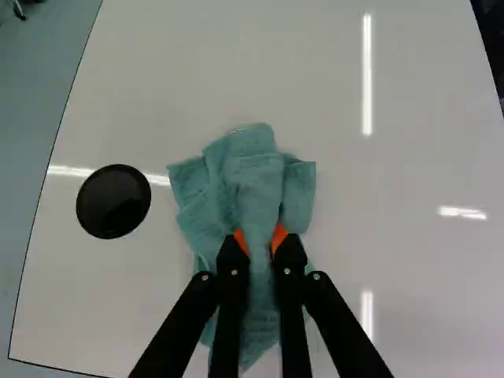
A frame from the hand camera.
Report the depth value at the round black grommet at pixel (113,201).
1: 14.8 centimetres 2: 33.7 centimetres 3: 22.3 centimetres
3

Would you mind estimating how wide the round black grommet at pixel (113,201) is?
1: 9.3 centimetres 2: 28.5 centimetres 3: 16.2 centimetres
1

